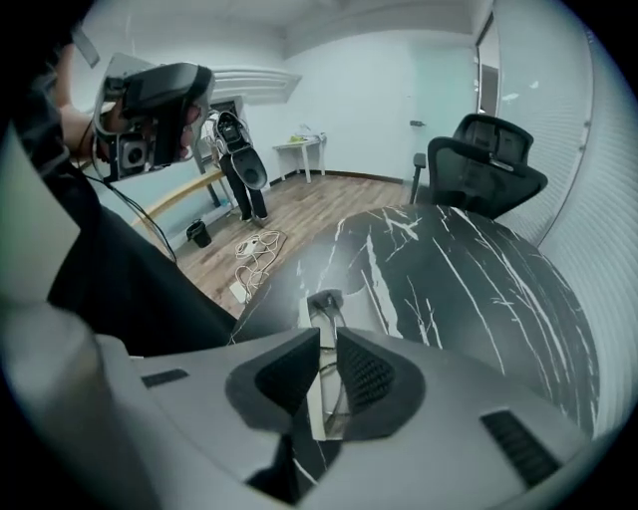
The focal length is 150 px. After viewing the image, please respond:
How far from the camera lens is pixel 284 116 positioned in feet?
7.793

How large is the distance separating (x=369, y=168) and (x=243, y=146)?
2.065 metres

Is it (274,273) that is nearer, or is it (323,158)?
(274,273)

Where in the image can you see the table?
(478, 279)

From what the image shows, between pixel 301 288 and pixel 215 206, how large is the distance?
2.780 metres

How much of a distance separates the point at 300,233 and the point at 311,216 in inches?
13.39

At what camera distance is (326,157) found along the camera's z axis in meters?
2.677

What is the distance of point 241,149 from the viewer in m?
1.194

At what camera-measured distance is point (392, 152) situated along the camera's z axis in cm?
201.8

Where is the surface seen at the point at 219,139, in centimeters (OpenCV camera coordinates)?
(-97.7, -108.3, 106.6)

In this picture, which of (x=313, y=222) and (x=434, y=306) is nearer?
(x=434, y=306)

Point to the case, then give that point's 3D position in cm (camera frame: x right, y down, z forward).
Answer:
[354,318], at (4.2, 8.6, 18.4)

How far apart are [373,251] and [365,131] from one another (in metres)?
2.696

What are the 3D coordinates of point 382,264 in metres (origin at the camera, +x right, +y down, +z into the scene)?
(0.103, 0.020, 0.245)

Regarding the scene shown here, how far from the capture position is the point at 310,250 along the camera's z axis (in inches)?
11.45

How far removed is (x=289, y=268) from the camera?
263 millimetres

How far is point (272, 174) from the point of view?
2747 mm

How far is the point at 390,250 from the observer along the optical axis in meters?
0.265

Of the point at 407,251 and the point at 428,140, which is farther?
the point at 428,140

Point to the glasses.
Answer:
(330, 388)
